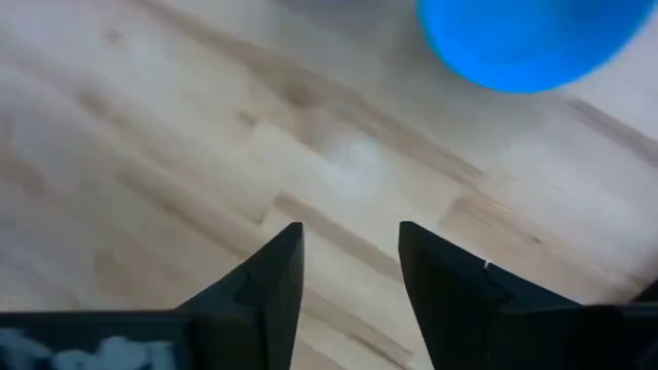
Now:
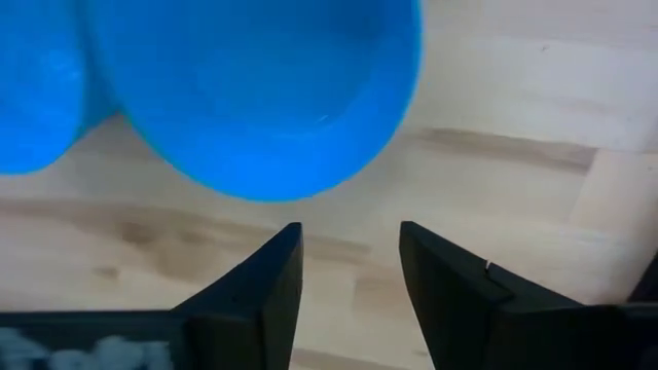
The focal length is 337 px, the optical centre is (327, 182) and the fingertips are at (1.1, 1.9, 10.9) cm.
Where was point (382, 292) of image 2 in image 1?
[476, 220]
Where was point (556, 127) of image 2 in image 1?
out of view
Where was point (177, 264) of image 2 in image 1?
[317, 135]
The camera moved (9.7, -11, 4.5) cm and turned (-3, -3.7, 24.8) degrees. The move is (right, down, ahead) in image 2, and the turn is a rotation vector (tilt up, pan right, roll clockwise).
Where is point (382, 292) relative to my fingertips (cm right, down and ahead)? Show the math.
Match in image 1: (476, 220)
Lens distortion: small
With the camera's turn undone = (476, 220) rotated by (3, 3.7, -24.8) degrees = (501, 131)
Shift in y = 131 - 292 = -161 px
Pixels from centre = 131 - 182 = -51 px
Depth = (focal length * move down - pixels from centre * move ahead) / shift = (337 * (-11) - (-51) * 4.5) / (-161) = (-3707 - (-229.5)) / (-161) = -3477.5 / (-161) = 21.6 cm
Right of the camera = (x - centre x) * depth / focal length = (382 - 327) * 21.6 / 337 = 3.5 cm
Down from the camera = (y - centre y) * depth / focal length = (292 - 182) * 21.6 / 337 = 7.1 cm
From the fingertips = (right, down, depth) - fingertips = (3.5, 7.1, 21.6) - (1.1, 1.9, 10.9) = (2.4, 5.2, 10.7) cm
Between the fingers? no
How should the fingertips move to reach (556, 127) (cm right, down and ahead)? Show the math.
Match in image 1: out of view, so can't triangulate
Depth by eye ~ 15.6 cm
Right of the camera ~ 10.8 cm
Down from the camera ~ -2.6 cm
From the fingertips = (right, down, depth) - fingertips = (10.8, -2.6, 15.6) - (1.1, 1.9, 10.9) = (9.7, -4.5, 4.7) cm
Between the fingers? no
